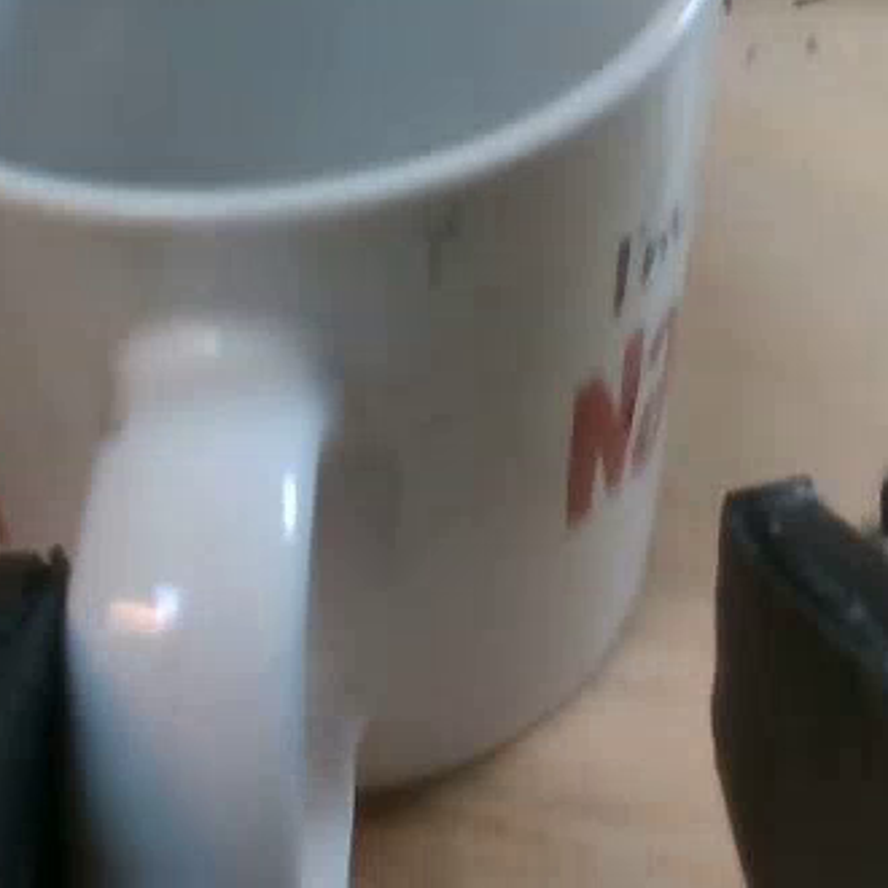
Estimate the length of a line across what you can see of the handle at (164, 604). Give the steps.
True size ≈ 1.7 cm
Edges: (68, 604), (310, 604)
Size in the image = 310 − 68 = 242 px
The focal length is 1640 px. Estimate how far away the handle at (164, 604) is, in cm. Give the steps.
Depth = focal length × true size ÷ size in the image = 1640 × 1.7 ÷ 242 = 11.5 cm
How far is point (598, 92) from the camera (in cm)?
12.7
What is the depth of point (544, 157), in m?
0.125
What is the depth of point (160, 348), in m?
0.125
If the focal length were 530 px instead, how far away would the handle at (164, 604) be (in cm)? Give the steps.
Depth = focal length × true size ÷ size in the image = 530 × 1.7 ÷ 242 = 3.7 cm
